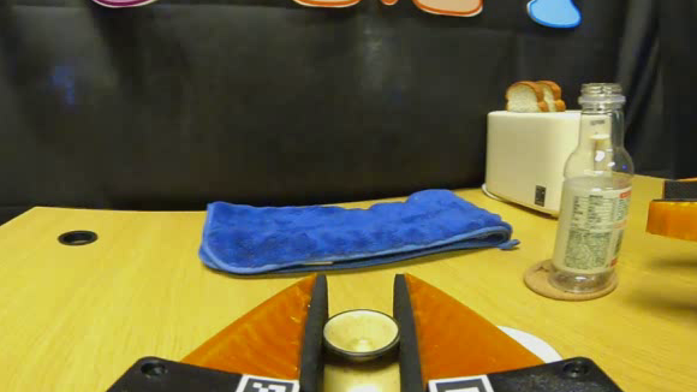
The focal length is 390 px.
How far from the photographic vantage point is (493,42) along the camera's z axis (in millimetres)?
600

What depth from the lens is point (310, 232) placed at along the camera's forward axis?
41.6 cm

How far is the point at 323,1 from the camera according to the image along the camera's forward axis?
508 millimetres

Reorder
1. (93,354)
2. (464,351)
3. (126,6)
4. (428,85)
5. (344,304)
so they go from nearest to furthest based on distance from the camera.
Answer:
(464,351), (93,354), (344,304), (126,6), (428,85)

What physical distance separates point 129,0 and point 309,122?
1.162ft

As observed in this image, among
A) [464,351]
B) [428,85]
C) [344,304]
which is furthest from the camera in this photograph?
[428,85]

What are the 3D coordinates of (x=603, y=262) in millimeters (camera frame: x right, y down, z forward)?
(217, 80, 280)

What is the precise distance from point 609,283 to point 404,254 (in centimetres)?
21.6

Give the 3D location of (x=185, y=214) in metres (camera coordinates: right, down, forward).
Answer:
(-0.252, 0.043, 0.567)

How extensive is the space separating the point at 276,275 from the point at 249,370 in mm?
294

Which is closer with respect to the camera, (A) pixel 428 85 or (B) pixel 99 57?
(B) pixel 99 57

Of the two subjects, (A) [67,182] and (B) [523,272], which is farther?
(A) [67,182]

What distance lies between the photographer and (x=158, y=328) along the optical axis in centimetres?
26.5

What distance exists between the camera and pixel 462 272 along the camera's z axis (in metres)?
0.38

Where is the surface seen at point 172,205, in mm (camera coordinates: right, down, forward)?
(-281, 28, 577)

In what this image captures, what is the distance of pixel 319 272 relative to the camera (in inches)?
15.46

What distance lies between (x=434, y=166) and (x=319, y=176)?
20.5 centimetres

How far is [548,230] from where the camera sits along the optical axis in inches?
18.54

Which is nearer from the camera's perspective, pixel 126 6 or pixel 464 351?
pixel 464 351

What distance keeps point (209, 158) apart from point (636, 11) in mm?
1021

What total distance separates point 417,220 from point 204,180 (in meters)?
0.33

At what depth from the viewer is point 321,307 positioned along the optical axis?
0.14 meters

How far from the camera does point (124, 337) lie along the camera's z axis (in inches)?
9.51
